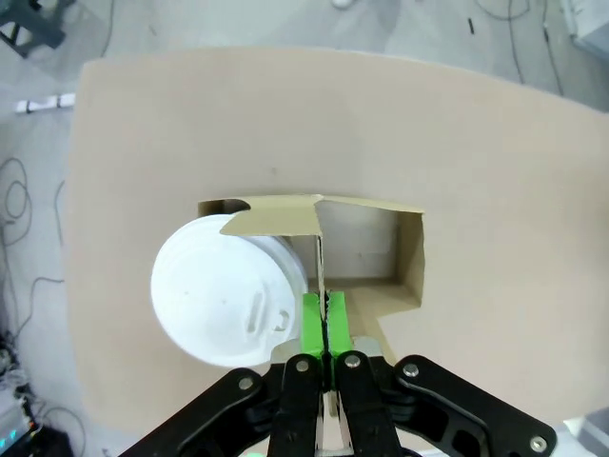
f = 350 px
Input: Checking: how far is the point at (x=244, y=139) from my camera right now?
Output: approx. 43.7 centimetres
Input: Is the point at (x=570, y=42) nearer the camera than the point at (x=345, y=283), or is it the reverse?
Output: the point at (x=345, y=283)
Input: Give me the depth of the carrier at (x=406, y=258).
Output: approx. 43.9 centimetres
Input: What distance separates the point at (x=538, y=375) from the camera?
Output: approx. 46.2 centimetres
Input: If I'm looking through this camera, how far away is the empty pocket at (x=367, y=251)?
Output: approx. 44.8 centimetres
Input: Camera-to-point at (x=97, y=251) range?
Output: approx. 44.6 centimetres
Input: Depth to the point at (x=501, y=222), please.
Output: approx. 44.6 centimetres
